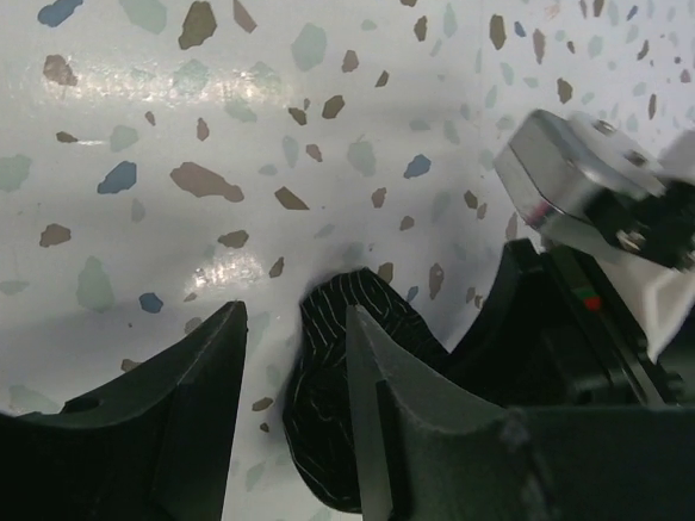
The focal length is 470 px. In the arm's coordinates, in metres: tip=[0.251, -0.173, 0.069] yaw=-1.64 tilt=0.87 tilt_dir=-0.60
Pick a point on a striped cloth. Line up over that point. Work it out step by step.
Striped cloth: pixel (317, 408)
Where the gripper would land: (229, 281)
Error right in the picture ≈ 0.032 m
Error up in the picture ≈ -0.057 m
Picture right, in the arm's axes = (cos(yaw), sin(yaw)) = (cos(-1.64), sin(-1.64)) = (-0.069, -0.998)
Picture up, in the arm's axes = (-sin(yaw), cos(yaw)) = (0.998, -0.069)
Move = error right × picture right + error up × picture up = 0.032 × (-0.069, -0.998) + (-0.057) × (0.998, -0.069) = (-0.059, -0.028) m
Goal = tip + move = (0.251, -0.173) + (-0.059, -0.028) = (0.192, -0.201) m
Length of the move = √((-0.059)² + (-0.028)²) = 0.065 m
Already lined up (within 0.02 m)? 0.065 ≥ 0.02, so no
